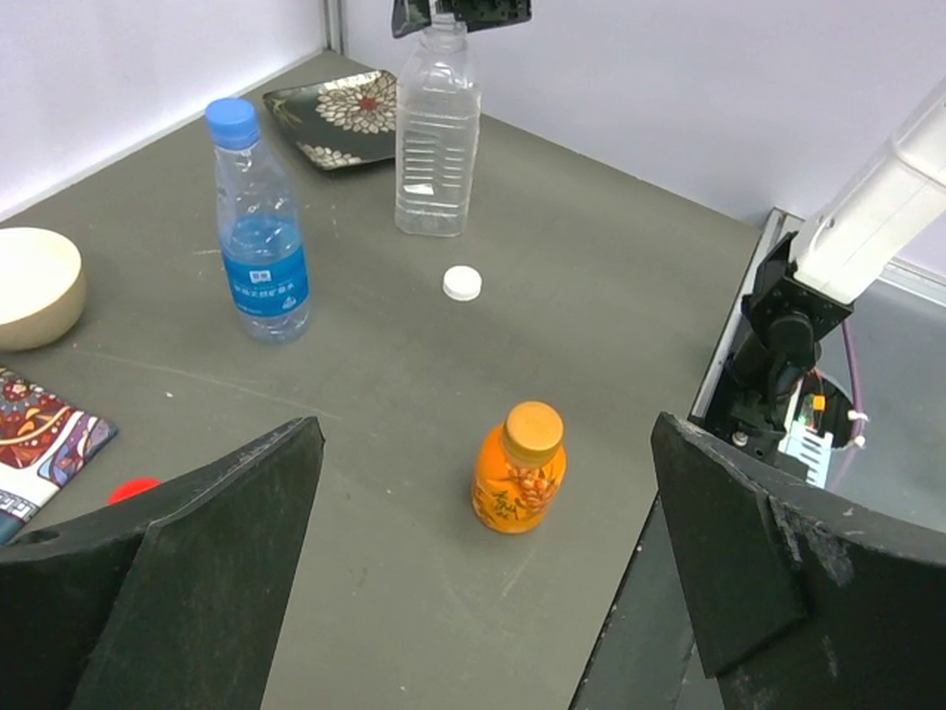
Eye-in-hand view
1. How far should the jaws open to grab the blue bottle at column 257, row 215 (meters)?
Around 0.059m across.
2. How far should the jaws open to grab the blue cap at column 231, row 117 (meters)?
Around 0.031m across.
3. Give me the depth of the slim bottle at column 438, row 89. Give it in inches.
Depth: 20.8in.
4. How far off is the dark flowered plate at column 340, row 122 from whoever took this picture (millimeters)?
Looks like 767mm.
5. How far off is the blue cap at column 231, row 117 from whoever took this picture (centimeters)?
Estimated at 38.0cm.
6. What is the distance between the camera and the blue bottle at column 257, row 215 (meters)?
That's 0.429m.
